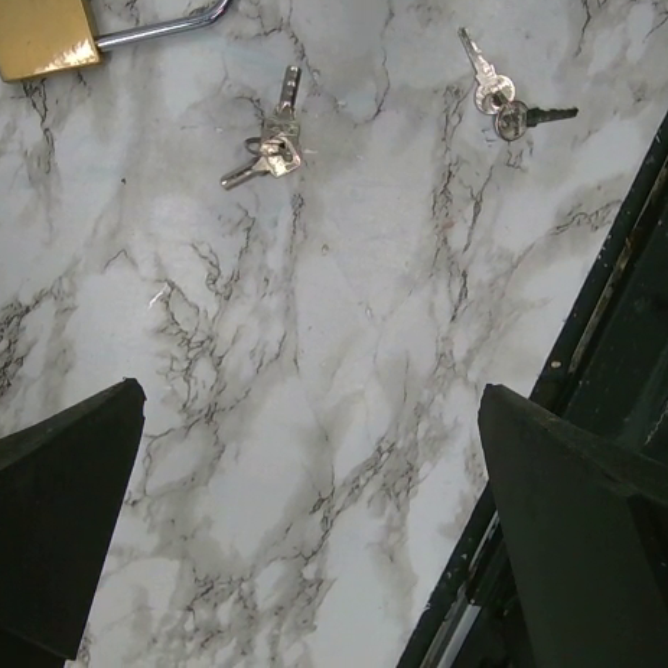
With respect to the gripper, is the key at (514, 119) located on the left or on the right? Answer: Right, judging by the image.
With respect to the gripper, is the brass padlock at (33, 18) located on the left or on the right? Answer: Left, judging by the image.
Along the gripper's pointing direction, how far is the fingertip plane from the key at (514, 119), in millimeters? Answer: About 188mm.
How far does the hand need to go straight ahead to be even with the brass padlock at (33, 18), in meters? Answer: About 0.177m, forward only.
